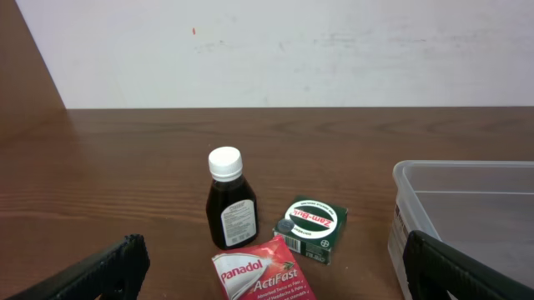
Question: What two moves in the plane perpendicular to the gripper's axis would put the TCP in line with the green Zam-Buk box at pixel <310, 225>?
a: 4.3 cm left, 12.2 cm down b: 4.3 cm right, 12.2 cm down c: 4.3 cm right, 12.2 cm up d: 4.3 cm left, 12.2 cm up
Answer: b

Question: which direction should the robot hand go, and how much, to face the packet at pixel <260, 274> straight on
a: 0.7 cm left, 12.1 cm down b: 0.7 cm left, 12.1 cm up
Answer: a

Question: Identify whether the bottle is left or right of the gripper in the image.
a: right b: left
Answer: b

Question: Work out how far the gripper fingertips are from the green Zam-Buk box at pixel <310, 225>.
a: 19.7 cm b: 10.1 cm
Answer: a

